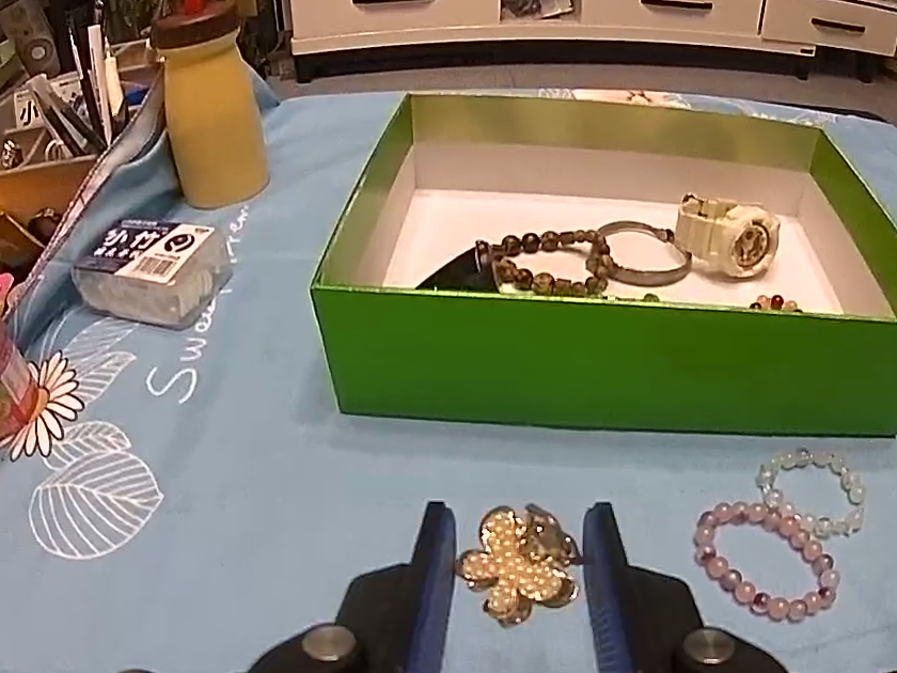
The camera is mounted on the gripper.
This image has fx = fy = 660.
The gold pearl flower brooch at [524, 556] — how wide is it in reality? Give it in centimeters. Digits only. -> 1.9
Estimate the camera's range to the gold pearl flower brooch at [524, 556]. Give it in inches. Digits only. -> 4.6
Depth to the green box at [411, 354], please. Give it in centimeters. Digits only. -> 26.4
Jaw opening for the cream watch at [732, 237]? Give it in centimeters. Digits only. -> 4.2
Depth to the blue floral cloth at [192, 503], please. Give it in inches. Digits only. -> 9.9
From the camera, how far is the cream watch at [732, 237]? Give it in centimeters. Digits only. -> 35.1
